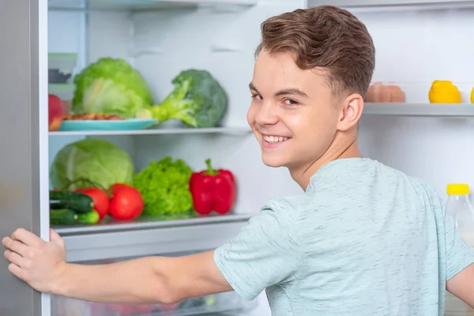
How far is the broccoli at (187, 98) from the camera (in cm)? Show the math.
Edges: (137, 111), (220, 121)
True size ≈ 27.4 cm
Apparent size = sqrt((220 - 137)^2 + (121 - 111)^2) = 84 px
Focal length ≈ 730 px
Depth = focal length * true size / apparent size = 730 * 27.4 / 84 = 238.1 cm
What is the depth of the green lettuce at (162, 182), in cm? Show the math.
Edges: (133, 185), (189, 185)
True size ≈ 18.2 cm
Apparent size = 189 - 133 = 56 px
Depth = focal length * true size / apparent size = 730 * 18.2 / 56 = 237.2 cm
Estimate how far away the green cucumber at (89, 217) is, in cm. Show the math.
Edges: (77, 221), (99, 214)
True size ≈ 6.5 cm
Apparent size = sqrt((99 - 77)^2 + (221 - 214)^2) = 23 px
Depth = focal length * true size / apparent size = 730 * 6.5 / 23 = 206.3 cm
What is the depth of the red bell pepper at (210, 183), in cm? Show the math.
Edges: (208, 158), (208, 214)
True size ≈ 18.5 cm
Apparent size = 214 - 158 = 56 px
Depth = focal length * true size / apparent size = 730 * 18.5 / 56 = 241.2 cm
